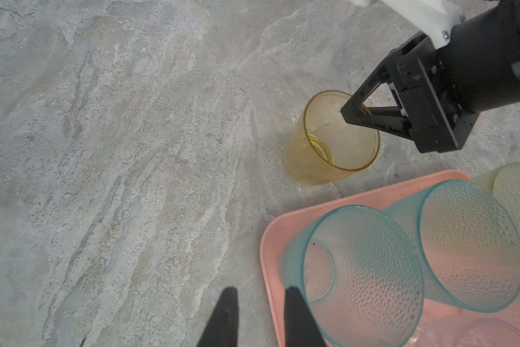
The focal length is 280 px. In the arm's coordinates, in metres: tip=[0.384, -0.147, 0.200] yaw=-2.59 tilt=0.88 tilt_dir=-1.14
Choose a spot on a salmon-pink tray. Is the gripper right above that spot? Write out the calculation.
Salmon-pink tray: pixel (280, 231)
Going straight down, the gripper lands at: (232, 281)
Offset right in the picture ≈ 0.045 m
Offset up in the picture ≈ 0.040 m
Picture right, in the arm's axes = (cos(yaw), sin(yaw)) = (cos(-2.59), sin(-2.59)) = (-0.852, -0.524)
Picture up, in the arm's axes = (-sin(yaw), cos(yaw)) = (0.524, -0.852)
Move = offset right * picture right + offset up * picture up = 0.045 * (-0.852, -0.524) + 0.040 * (0.524, -0.852) = (-0.017, -0.058) m
New position = tip + move = (0.384, -0.147) + (-0.017, -0.058) = (0.367, -0.205) m
Distance to move = sqrt((-0.017)^2 + (-0.058)^2) = 0.060 m
Lined up (within 0.02 m)? 0.060 >= 0.02, so no
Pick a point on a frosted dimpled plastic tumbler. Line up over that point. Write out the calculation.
Frosted dimpled plastic tumbler: pixel (457, 222)
Going straight down, the gripper lands at: (232, 281)
Offset right in the picture ≈ 0.148 m
Offset up in the picture ≈ 0.036 m
Picture right, in the arm's axes = (cos(yaw), sin(yaw)) = (cos(-2.59), sin(-2.59)) = (-0.852, -0.524)
Picture up, in the arm's axes = (-sin(yaw), cos(yaw)) = (0.524, -0.852)
Move = offset right * picture right + offset up * picture up = 0.148 * (-0.852, -0.524) + 0.036 * (0.524, -0.852) = (-0.107, -0.108) m
New position = tip + move = (0.384, -0.147) + (-0.107, -0.108) = (0.277, -0.255) m
Distance to move = sqrt((-0.107)^2 + (-0.108)^2) = 0.152 m
Already lined up (within 0.02 m)? 0.152 >= 0.02, so no
